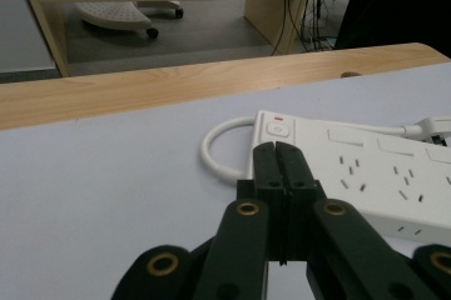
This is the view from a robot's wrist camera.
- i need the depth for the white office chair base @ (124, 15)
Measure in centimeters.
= 153.8
